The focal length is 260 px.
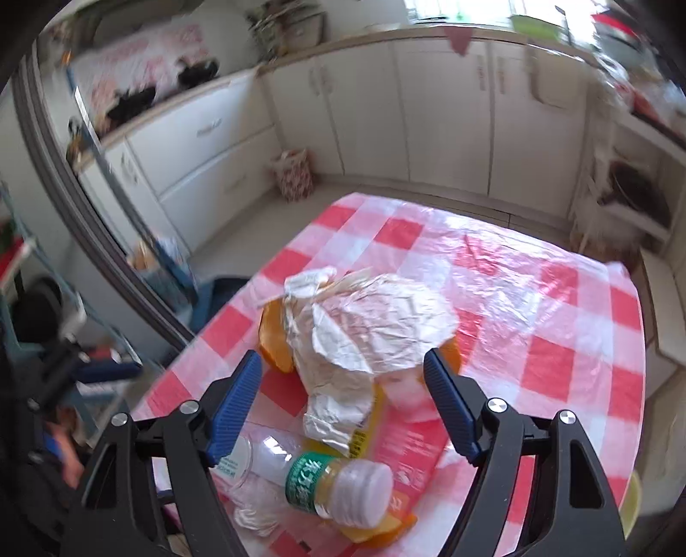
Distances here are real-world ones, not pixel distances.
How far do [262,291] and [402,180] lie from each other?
3.382 feet

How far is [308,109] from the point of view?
1083 mm

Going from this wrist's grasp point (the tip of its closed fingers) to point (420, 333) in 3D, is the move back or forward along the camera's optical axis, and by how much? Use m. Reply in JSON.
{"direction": "forward", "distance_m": 0.034}

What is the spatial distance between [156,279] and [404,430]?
0.97 meters

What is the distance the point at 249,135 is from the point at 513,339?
1385 millimetres

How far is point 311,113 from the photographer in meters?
1.10

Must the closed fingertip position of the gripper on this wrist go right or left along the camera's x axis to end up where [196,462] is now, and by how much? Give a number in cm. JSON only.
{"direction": "left", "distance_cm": 3.8}

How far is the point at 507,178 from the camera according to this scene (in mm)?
827

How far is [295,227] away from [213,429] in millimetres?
1225

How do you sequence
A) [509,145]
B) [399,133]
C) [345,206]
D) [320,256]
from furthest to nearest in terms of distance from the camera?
[399,133], [509,145], [345,206], [320,256]

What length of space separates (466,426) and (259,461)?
0.22 m

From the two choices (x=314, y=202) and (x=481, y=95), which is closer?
(x=481, y=95)

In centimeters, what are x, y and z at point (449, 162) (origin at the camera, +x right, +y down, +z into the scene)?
(44.0, -52.1, 94.1)

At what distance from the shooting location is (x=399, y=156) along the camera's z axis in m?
1.06

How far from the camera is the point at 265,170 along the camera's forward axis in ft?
4.23

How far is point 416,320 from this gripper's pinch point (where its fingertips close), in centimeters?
6.4

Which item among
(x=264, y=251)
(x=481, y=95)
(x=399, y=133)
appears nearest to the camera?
(x=481, y=95)

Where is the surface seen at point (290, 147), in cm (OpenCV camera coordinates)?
(-29.8, -80.3, 133.2)

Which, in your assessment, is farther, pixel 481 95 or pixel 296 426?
pixel 481 95

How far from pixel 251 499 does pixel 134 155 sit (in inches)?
45.56

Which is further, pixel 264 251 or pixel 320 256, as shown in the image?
pixel 264 251

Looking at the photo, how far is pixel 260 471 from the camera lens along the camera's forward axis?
0.19 metres

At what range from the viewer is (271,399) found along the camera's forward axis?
24.4 cm

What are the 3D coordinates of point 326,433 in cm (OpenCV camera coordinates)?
(-1.1, 9.4, 15.0)

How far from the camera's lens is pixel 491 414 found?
6.4 cm

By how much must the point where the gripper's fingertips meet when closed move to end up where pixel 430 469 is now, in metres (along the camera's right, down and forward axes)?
(0.071, 0.114, 0.041)

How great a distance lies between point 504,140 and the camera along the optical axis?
0.72m
